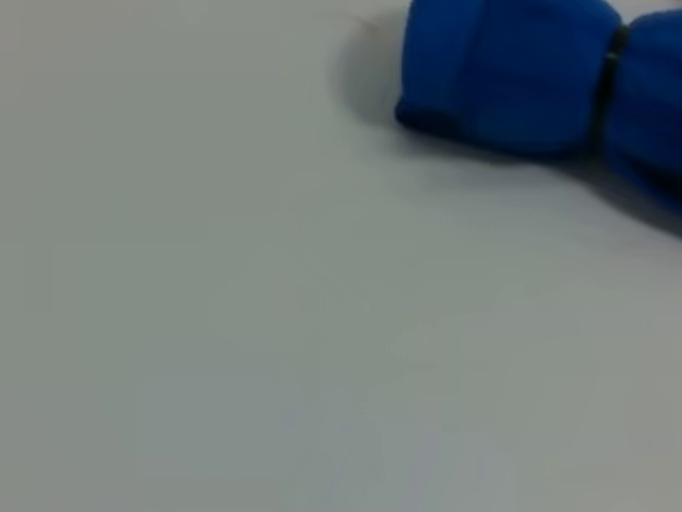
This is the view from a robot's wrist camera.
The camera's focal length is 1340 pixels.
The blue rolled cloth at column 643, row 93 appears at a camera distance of 43.6 cm.
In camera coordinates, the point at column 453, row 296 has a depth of 44.3 cm.
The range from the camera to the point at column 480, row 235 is 46.1 cm.
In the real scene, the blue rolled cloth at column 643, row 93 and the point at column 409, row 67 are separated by 7.9 cm, point to point.
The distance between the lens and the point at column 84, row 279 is 45.8 cm.
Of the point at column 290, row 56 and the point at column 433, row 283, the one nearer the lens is the point at column 433, row 283.
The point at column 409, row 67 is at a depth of 46.4 cm.
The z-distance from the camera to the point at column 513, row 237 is 46.0 cm.
